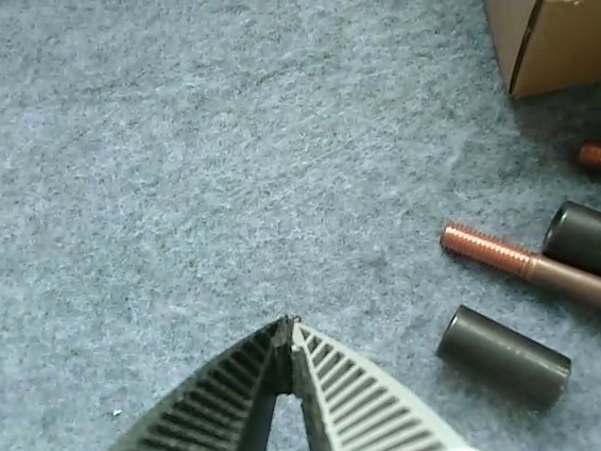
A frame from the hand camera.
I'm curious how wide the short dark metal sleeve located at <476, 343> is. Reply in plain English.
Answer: Around 1.6 cm across.
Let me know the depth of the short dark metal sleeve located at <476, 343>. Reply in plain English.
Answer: 14.0 cm, roughly.
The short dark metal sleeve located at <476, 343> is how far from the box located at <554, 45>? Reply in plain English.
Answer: roughly 8.9 cm
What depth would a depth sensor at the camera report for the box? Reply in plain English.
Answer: Looks like 14.0 cm.
